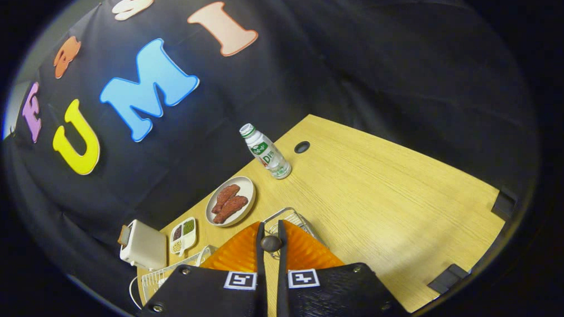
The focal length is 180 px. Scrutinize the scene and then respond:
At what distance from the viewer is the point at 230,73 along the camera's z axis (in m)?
0.552

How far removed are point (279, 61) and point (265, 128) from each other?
304 mm

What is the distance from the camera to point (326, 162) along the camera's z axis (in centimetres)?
49.0

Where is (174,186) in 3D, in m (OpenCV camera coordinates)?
(-0.421, 0.130, 0.627)

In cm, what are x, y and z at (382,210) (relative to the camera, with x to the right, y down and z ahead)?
(18.6, 11.1, 29.1)

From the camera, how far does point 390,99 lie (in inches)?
21.46

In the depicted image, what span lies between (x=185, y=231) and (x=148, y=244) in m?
0.165

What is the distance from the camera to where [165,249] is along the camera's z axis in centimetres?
50.3

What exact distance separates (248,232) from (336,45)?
686 millimetres

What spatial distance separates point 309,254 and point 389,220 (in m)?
0.249

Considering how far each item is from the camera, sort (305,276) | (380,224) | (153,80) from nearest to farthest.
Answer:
(305,276) → (380,224) → (153,80)

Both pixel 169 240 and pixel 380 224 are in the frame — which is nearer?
pixel 380 224

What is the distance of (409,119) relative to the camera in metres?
0.522

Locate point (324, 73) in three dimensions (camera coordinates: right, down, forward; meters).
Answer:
(0.176, -0.393, 0.655)

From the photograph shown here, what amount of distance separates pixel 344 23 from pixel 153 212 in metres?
1.112

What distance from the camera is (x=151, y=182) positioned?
22.84 inches

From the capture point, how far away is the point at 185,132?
575mm

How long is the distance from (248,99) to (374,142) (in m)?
0.451

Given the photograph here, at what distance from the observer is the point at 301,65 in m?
0.628

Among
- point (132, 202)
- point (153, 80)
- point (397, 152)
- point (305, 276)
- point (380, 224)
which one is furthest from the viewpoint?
point (132, 202)

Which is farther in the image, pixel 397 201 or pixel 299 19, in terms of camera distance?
pixel 299 19

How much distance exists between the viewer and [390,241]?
0.233 m

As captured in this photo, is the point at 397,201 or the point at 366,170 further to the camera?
the point at 366,170
